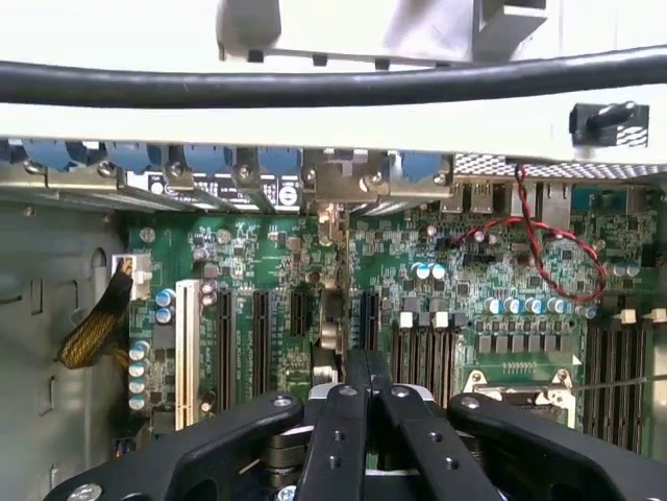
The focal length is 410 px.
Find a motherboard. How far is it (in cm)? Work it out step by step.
Location: (257, 305)
Opposite edges: (131, 312), (650, 311)
Size in pixels = √((650 − 131)² + (312 − 311)²) = 519 px
Real size ≈ 31.1 cm
Depth = focal length × real size / size in pixels = 410 × 31.1 / 519 = 24.6 cm
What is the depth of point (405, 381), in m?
0.241
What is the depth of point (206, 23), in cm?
24.5
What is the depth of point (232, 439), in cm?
9.1
